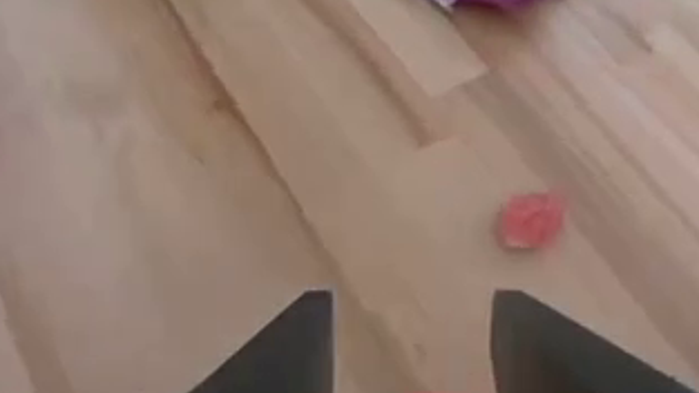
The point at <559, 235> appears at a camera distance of 34.8 cm.
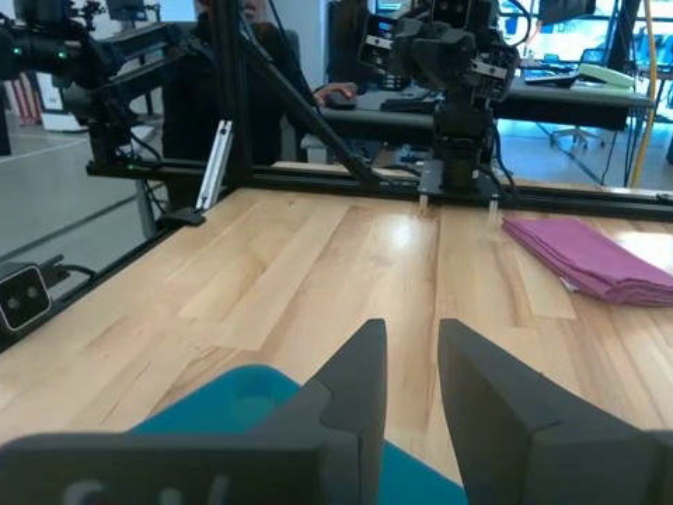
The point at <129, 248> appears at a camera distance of 56.3 cm.
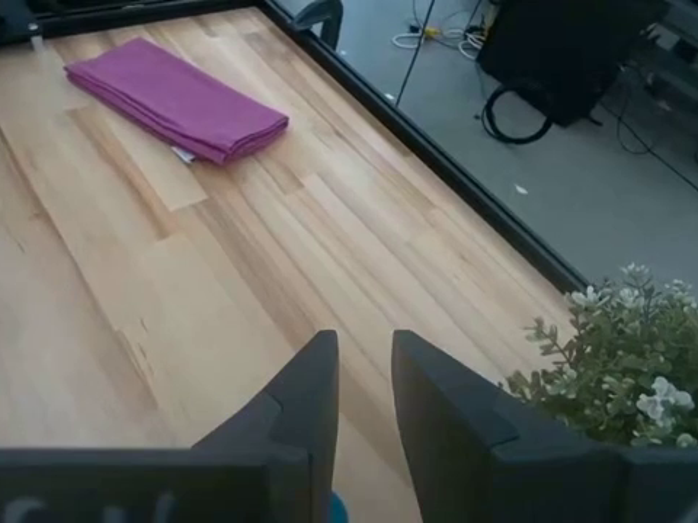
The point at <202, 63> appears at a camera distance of 58.4 cm.
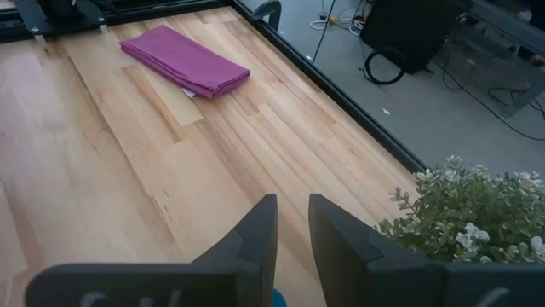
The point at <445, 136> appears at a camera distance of 192.6 cm.
